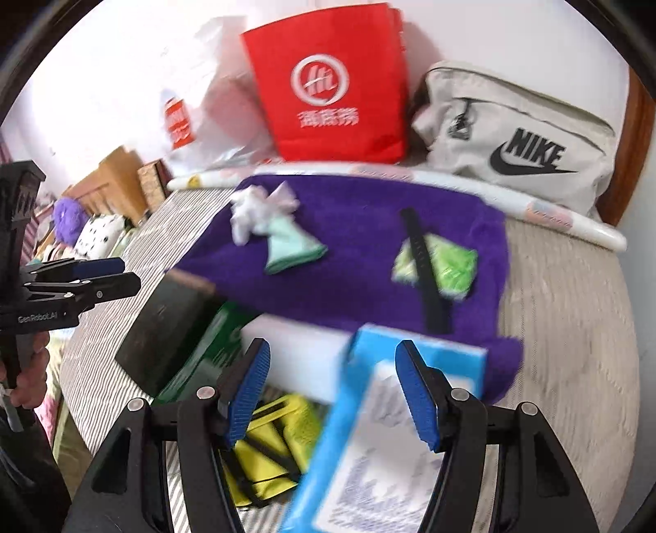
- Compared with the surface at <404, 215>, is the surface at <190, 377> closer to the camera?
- yes
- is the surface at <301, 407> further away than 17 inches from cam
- no
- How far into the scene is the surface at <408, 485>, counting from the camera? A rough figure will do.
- ~4 inches
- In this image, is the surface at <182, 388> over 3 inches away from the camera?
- yes
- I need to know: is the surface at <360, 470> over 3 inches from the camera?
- yes
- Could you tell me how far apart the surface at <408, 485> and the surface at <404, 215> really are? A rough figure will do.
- ~9 inches
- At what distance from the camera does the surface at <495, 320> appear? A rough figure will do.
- ~7 inches
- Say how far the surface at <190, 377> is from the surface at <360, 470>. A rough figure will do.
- ~6 inches
